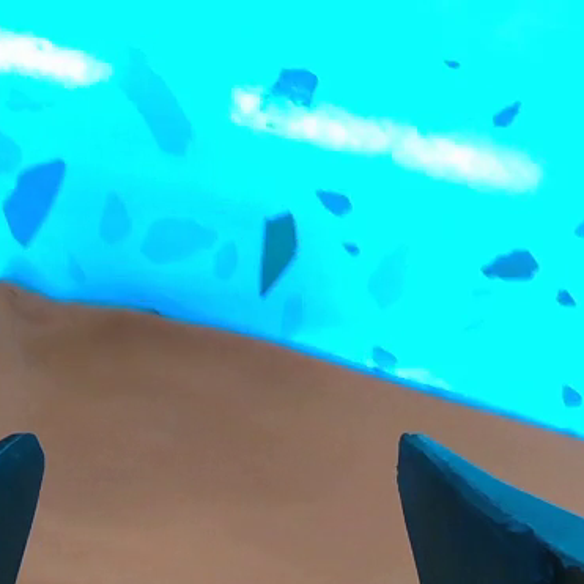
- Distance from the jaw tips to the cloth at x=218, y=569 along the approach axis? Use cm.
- 0.9 centimeters
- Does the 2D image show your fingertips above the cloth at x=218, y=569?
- yes
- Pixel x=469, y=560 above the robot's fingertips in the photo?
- no
